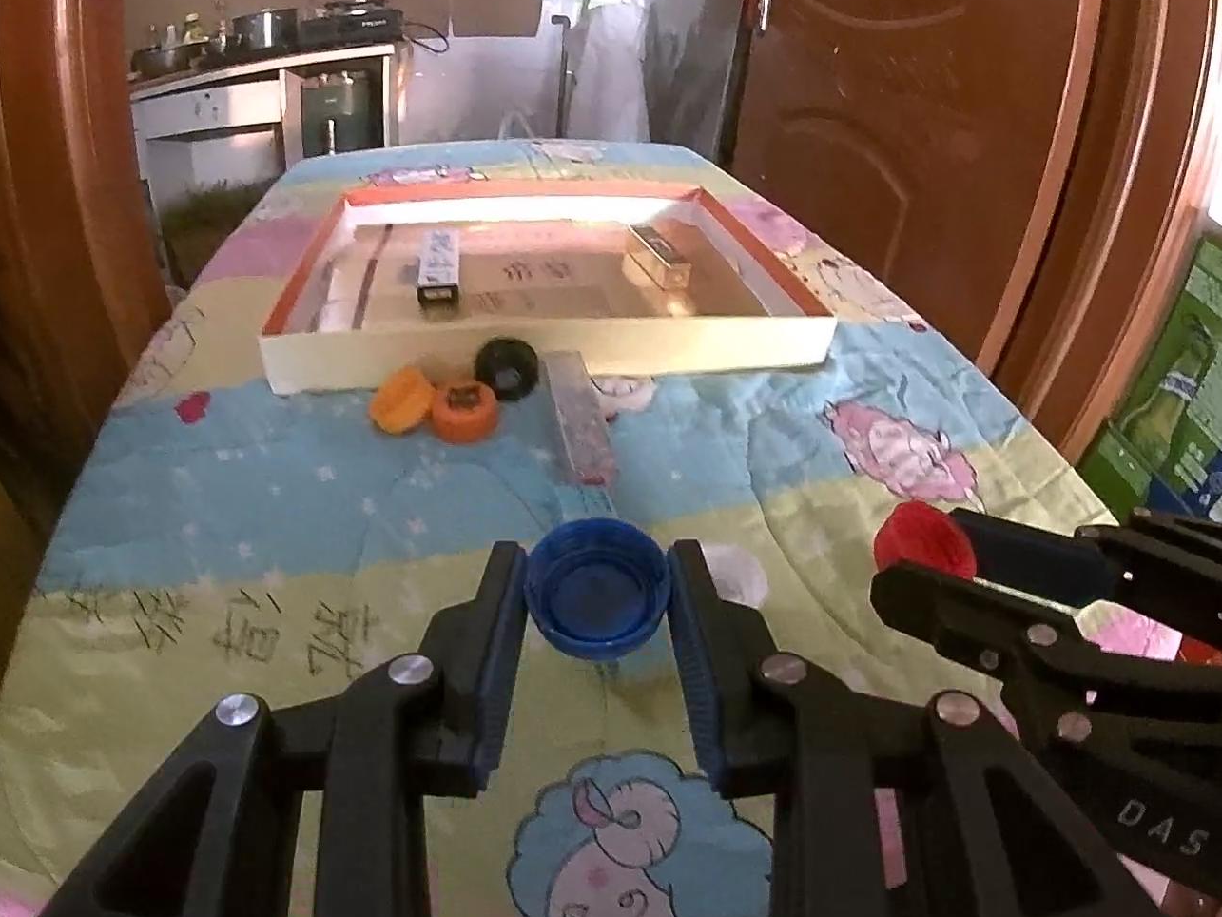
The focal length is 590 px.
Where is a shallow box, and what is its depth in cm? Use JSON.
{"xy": [550, 357], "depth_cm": 27.3}
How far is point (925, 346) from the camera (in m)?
0.358
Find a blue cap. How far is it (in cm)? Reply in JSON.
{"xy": [597, 604], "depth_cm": 11.4}
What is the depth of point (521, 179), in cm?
55.4
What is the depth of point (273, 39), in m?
1.314
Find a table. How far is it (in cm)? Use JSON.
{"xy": [245, 504], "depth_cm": 20.2}
